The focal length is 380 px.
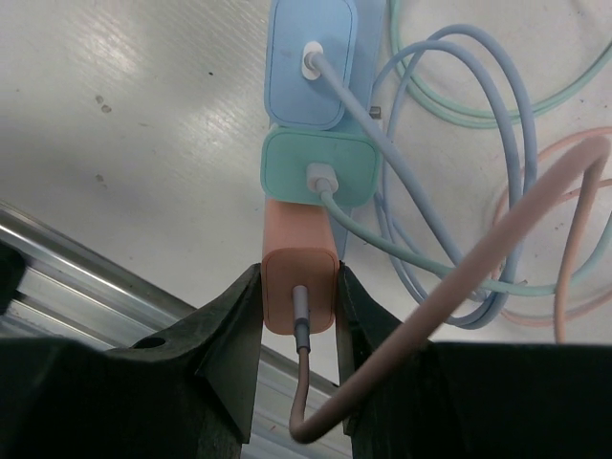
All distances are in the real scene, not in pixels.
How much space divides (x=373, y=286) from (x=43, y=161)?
0.201m

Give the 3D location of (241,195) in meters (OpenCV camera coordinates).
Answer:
(-0.040, -0.018, 0.211)

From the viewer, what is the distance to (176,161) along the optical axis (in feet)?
0.664

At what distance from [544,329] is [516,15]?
7.82 inches

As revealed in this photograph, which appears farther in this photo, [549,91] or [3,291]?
[3,291]

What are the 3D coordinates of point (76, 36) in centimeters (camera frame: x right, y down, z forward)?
(-11.3, -9.0, 17.6)

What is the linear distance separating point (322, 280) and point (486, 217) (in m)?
0.136

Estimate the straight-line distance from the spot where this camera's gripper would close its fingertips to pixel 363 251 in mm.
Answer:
86

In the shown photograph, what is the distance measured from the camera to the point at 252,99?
190 mm

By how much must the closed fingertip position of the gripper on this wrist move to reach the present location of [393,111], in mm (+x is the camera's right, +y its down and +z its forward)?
(46, -77, 41)

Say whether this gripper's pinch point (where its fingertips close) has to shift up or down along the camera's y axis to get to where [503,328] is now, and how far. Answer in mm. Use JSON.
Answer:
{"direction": "down", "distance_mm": 51}

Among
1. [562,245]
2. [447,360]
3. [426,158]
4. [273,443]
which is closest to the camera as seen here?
[447,360]

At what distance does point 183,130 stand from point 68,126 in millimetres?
60

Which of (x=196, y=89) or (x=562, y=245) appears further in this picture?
(x=562, y=245)

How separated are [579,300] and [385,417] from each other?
0.278 metres

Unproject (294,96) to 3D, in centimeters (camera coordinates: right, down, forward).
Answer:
(-0.6, -4.3, 12.3)

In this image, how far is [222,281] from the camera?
0.235 metres

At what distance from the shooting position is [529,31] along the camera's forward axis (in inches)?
7.01

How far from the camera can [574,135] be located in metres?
0.200

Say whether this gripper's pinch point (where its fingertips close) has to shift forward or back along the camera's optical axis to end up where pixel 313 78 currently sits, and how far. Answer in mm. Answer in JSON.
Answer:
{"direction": "back", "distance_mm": 30}

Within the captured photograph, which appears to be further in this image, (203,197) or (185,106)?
(203,197)

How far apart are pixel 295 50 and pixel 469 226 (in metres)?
0.153

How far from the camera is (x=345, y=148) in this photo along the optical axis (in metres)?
0.131

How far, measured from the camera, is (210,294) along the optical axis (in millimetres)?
239

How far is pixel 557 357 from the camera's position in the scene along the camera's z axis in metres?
0.034

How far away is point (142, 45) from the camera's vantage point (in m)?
0.178

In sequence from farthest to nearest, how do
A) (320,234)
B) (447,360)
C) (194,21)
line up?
(194,21), (320,234), (447,360)
